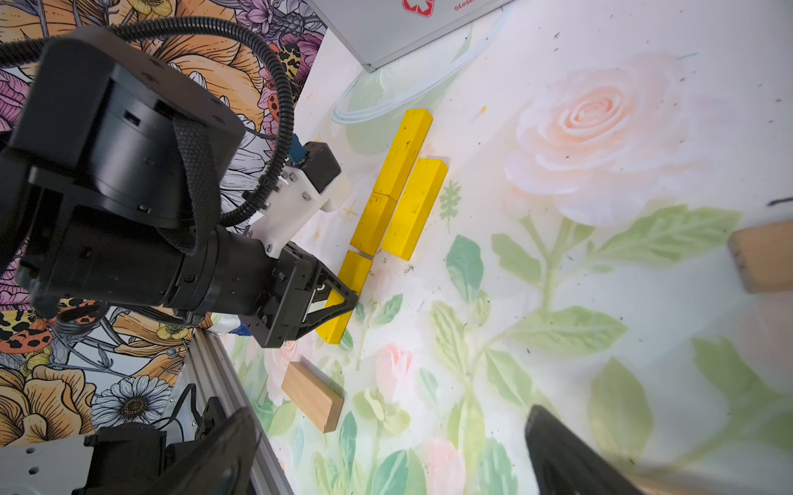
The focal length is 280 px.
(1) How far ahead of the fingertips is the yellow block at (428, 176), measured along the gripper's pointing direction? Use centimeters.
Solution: about 19.9 cm
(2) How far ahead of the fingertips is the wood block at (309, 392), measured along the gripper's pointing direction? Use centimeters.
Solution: about 13.4 cm
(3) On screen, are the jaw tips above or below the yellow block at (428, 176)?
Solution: below
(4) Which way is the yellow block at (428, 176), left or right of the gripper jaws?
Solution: right
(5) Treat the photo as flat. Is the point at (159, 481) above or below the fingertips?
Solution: below
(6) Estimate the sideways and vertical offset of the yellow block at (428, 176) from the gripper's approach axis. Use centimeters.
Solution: right 3.4 cm; up 3.6 cm
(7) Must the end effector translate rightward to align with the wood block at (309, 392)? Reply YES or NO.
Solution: NO
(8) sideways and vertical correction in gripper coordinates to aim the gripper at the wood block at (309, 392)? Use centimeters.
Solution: left 8.3 cm; down 15.4 cm
